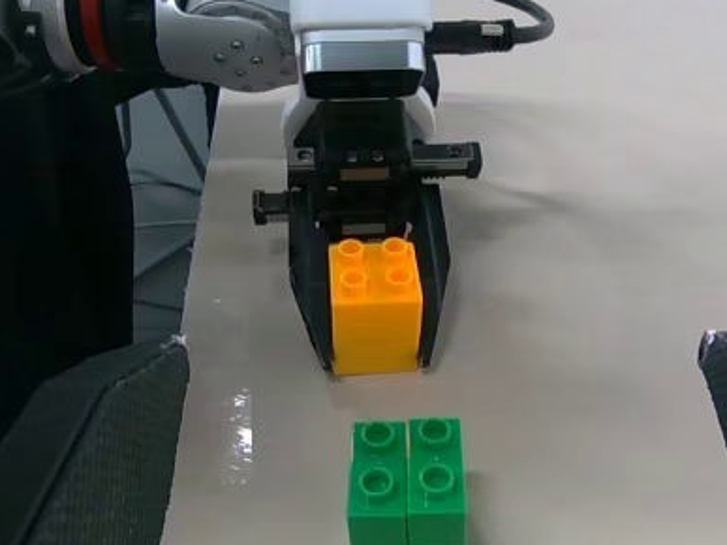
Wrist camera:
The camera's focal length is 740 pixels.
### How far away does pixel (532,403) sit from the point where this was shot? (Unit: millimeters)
roughly 251 millimeters

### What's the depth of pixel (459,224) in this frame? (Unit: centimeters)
roughly 33.4 centimeters

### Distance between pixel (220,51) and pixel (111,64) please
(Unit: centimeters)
roughly 5.5 centimeters

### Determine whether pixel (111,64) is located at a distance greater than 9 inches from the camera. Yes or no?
yes

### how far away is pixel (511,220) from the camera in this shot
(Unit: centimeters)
roughly 33.4 centimeters

